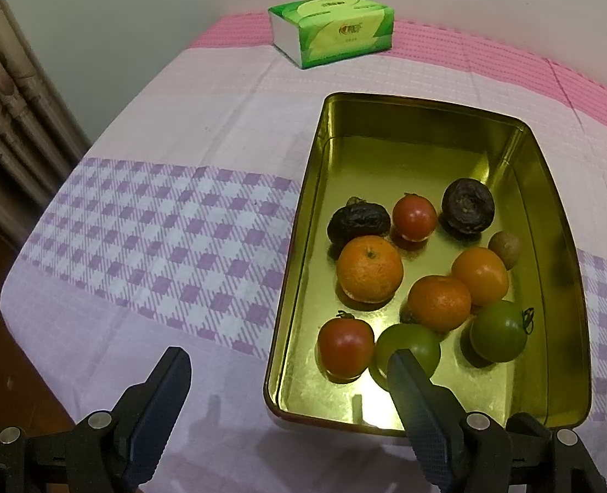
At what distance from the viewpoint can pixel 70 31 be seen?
0.566 meters

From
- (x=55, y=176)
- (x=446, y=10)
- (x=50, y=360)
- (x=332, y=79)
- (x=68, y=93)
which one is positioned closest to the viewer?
(x=50, y=360)

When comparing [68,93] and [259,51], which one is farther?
[68,93]

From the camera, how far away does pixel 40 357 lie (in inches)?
7.79

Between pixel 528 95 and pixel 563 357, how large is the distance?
0.337m

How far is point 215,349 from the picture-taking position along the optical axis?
0.198 meters

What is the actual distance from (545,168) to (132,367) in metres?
0.326

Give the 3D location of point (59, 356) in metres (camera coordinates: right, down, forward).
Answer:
(-0.187, 0.083, 0.199)

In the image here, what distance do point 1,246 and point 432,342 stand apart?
1.214 meters

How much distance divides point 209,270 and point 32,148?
0.976 metres

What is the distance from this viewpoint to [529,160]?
0.224 m

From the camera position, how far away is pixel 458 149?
27.2 cm

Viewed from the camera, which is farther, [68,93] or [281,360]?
[68,93]

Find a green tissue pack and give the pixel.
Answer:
(333, 29)

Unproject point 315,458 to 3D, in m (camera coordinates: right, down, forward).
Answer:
(0.008, 0.116, 0.159)

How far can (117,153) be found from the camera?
31.4 centimetres

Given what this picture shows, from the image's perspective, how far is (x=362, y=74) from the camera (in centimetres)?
35.1

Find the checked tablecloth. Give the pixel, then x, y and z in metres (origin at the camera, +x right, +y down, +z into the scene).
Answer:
[176,242], at (-0.096, -0.003, 0.244)

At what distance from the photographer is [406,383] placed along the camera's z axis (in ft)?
0.317
